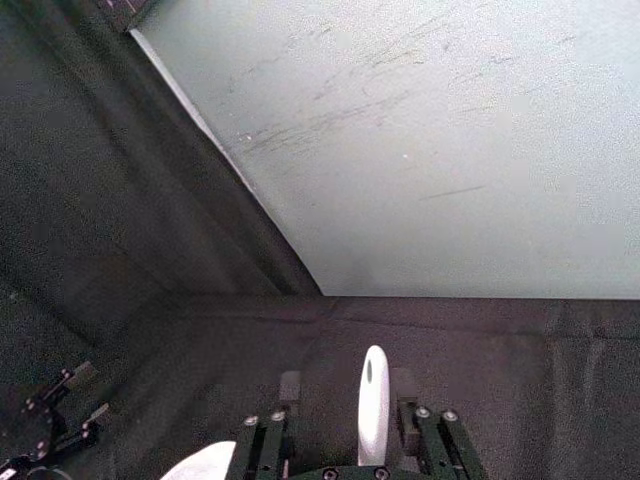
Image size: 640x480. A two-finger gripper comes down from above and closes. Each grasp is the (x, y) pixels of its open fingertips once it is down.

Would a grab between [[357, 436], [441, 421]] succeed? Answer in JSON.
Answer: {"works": true}

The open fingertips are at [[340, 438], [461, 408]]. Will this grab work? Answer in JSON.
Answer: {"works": true}

